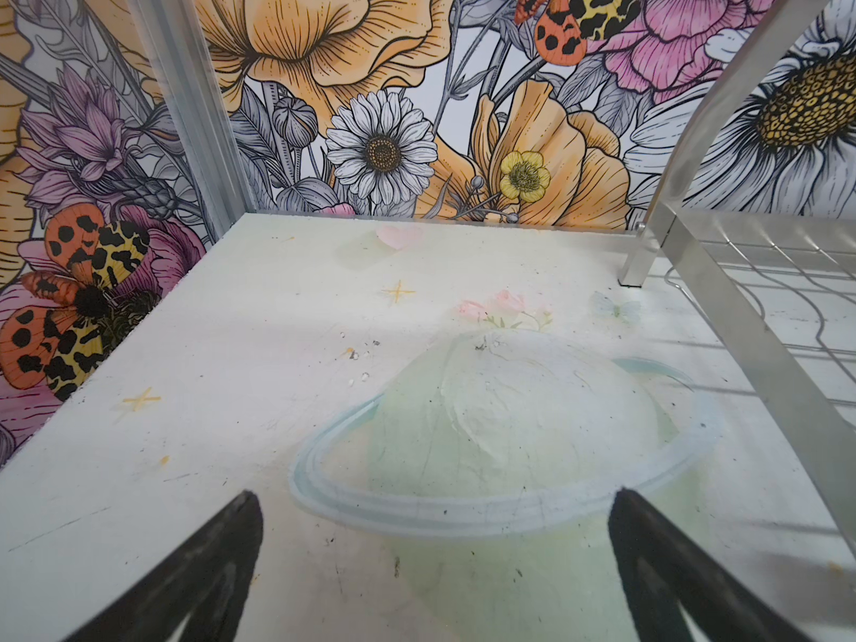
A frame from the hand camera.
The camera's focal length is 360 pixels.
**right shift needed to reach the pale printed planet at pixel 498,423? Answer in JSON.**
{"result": true}

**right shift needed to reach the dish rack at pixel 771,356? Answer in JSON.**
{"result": true}

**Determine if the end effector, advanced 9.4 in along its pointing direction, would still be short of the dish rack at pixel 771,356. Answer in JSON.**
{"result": false}

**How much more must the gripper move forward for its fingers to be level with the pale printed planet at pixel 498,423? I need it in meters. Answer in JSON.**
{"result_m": 0.116}

